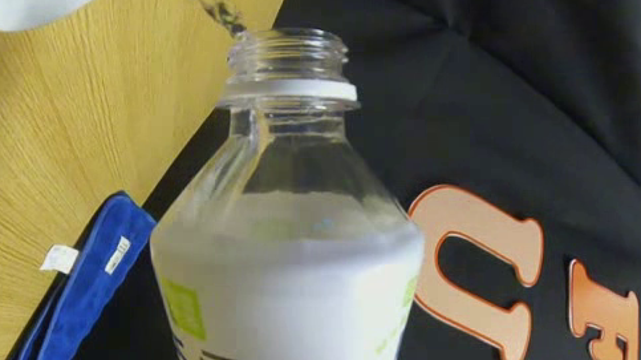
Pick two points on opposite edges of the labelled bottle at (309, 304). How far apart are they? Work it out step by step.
Actual span ≈ 4.8 cm
Edge pixels: (172, 334), (415, 282)
Apparent span = √((415 − 172)² + (334 − 282)²) = 249 px
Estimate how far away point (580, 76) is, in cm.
65.9
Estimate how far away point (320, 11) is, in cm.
67.8
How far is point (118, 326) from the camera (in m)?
0.470
